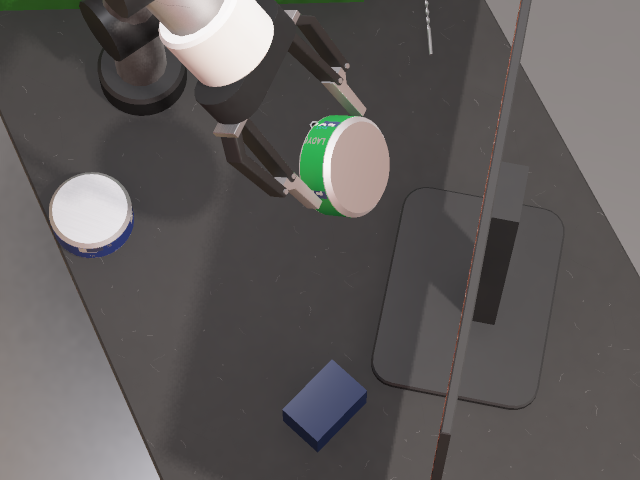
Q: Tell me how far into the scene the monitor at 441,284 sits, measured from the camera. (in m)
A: approx. 1.97m
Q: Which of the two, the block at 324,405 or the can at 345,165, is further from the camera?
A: the block
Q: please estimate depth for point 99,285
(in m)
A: approx. 1.98m
